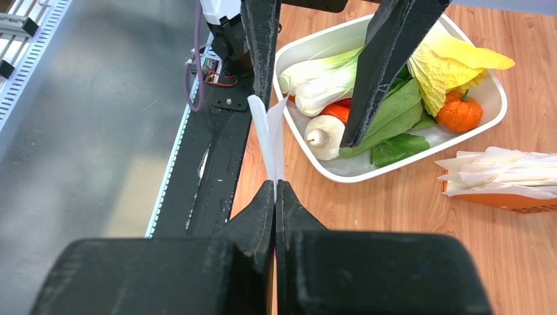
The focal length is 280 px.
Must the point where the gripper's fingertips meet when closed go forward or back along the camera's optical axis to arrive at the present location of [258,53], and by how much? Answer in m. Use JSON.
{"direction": "back", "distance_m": 0.023}

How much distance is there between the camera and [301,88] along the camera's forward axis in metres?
0.473

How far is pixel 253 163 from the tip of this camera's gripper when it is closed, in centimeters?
36.7

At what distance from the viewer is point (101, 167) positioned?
0.511 m

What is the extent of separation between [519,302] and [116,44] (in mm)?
876

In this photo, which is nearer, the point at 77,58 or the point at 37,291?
the point at 37,291

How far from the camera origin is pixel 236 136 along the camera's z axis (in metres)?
0.528

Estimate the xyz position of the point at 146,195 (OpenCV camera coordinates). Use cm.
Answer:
(-22.7, 7.0, 49.3)

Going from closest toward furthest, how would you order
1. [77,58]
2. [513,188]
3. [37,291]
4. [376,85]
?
[376,85]
[513,188]
[37,291]
[77,58]

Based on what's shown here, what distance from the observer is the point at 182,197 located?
1.606 feet

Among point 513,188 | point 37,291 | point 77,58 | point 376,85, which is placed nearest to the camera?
point 376,85

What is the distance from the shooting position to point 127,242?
0.034 m

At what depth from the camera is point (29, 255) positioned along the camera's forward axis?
46.2 cm

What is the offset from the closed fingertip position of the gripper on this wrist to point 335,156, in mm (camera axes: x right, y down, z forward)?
(108, -17, 326)

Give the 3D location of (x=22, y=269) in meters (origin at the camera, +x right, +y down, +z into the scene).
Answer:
(-0.411, 0.185, 0.455)

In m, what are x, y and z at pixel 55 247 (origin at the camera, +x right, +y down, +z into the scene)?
(-0.367, 0.152, 0.465)

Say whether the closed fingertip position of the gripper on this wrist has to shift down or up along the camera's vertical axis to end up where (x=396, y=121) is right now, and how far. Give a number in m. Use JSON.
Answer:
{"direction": "up", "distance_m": 0.074}

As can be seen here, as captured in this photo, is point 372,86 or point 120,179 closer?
point 372,86

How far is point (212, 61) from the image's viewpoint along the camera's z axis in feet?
1.920

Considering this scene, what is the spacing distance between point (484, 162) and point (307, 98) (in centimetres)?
28.0

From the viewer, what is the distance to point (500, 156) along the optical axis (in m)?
0.394

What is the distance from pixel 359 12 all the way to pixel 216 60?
338 mm

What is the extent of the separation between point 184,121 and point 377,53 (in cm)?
46.4

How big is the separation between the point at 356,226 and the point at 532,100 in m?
0.442

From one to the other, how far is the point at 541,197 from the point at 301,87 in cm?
38.0

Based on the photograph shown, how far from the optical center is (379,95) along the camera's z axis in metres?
0.133

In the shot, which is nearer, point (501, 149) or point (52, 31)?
point (501, 149)
